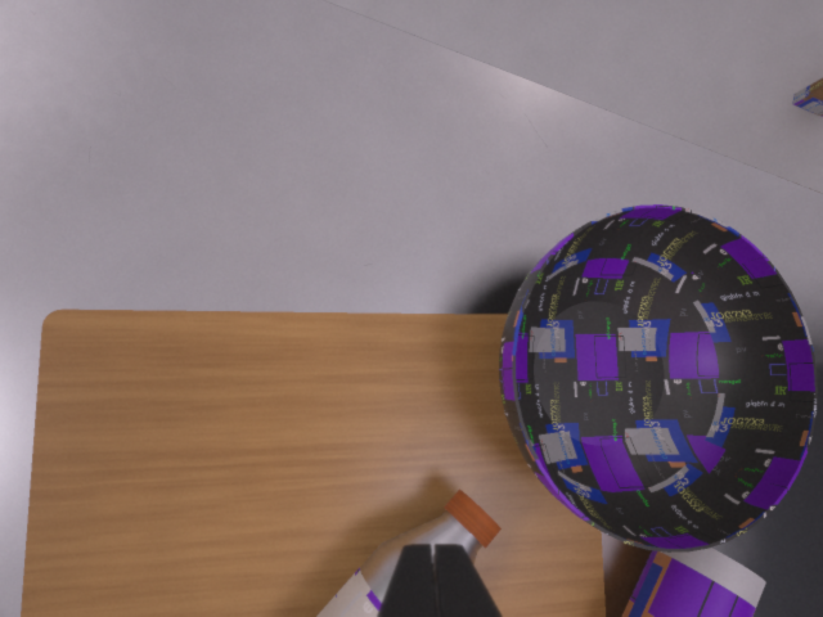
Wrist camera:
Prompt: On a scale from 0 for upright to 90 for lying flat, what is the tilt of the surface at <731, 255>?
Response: 8 deg.

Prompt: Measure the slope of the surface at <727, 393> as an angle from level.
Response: 53 deg.

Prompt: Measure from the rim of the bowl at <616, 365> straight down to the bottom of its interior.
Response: 2.7in.

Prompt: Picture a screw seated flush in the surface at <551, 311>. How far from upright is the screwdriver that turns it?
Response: 35 deg.

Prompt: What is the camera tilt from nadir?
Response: 14 deg.

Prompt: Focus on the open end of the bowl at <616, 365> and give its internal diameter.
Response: 6.8in.

